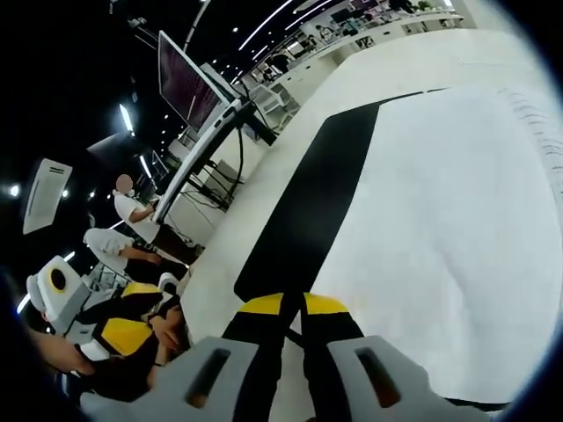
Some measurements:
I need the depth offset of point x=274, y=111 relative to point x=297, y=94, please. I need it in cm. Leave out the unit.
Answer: 51.2
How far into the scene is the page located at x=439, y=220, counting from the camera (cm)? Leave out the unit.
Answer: 9.0
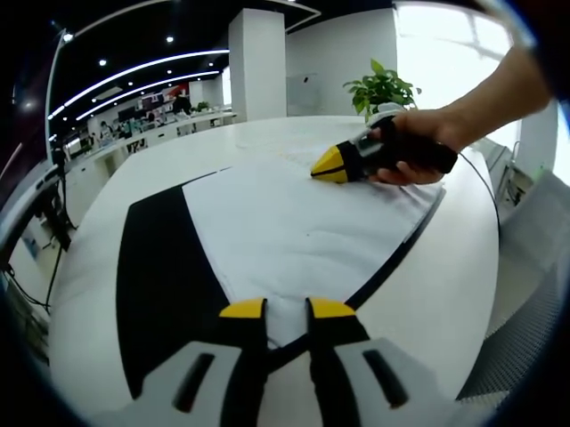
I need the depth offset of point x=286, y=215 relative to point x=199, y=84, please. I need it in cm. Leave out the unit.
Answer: -481.9
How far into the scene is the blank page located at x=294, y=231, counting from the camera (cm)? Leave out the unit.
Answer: 18.2
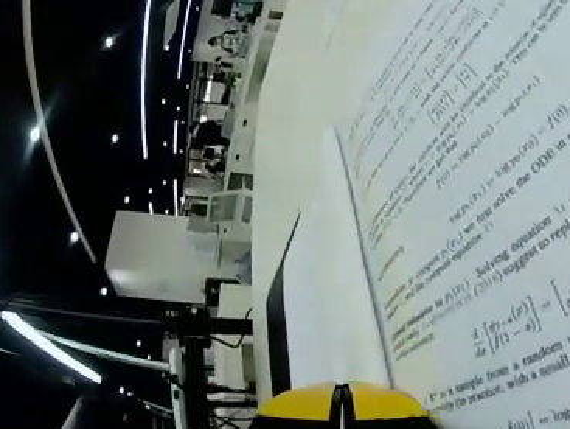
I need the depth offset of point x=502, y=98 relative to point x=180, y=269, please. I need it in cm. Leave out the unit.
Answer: -415.3
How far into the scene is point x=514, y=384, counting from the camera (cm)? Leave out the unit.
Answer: 5.1
